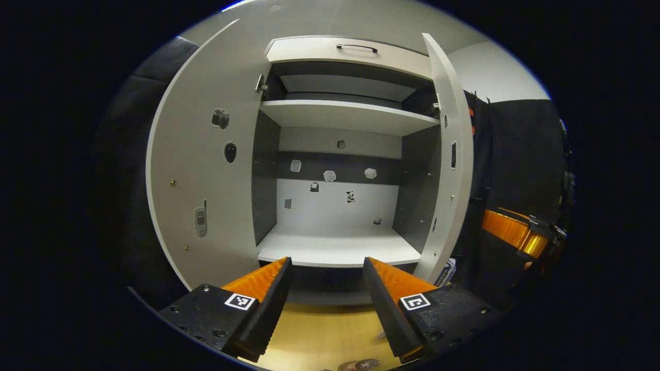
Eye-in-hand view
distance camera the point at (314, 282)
49.5cm or so.
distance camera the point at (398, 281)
9.4cm or so.
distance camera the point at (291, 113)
40.4cm or so.
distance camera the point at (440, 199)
32.6cm or so.
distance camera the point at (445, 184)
30.8cm or so.
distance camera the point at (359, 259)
39.1cm or so.
